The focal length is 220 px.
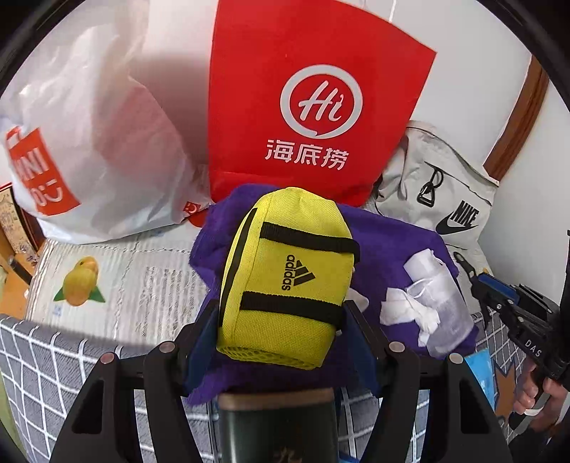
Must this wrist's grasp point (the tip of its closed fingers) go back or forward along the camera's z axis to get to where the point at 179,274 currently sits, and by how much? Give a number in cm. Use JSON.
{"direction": "forward", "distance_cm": 8.4}

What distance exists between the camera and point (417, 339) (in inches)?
8.41

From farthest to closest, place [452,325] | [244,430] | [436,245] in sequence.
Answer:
[436,245]
[452,325]
[244,430]

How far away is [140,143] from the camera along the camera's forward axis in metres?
0.148

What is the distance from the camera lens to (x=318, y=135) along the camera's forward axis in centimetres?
21.3

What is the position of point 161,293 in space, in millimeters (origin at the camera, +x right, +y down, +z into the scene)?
(-123, 47, 198)

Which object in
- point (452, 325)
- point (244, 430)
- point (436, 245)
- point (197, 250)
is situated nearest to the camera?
point (244, 430)

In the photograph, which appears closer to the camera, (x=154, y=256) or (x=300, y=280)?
(x=300, y=280)

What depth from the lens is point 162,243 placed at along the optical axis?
0.753ft

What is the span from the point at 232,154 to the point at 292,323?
0.650 ft

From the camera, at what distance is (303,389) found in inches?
5.10

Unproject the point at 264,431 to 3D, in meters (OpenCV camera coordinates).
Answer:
(-0.011, 0.113, 0.099)

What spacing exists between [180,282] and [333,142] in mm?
226

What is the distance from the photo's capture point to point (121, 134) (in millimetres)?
122

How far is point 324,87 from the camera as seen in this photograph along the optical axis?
16.6 centimetres

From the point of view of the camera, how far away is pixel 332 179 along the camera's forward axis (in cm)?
26.4

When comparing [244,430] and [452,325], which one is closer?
[244,430]

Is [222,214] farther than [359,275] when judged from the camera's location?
No

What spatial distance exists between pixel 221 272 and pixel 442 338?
27.4 centimetres

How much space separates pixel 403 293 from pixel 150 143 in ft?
1.056

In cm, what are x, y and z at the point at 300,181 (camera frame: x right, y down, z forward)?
(2.4, -8.3, 26.4)

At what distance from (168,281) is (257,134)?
0.593 feet

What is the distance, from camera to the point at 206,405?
0.140m

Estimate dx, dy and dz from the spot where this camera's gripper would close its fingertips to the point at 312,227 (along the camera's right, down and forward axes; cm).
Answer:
(1.9, -4.7, 0.3)

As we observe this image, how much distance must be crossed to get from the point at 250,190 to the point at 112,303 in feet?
0.673

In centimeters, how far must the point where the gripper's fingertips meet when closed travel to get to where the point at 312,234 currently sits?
4.7

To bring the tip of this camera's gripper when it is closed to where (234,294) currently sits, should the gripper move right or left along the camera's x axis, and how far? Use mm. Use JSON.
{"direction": "left", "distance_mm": 24}
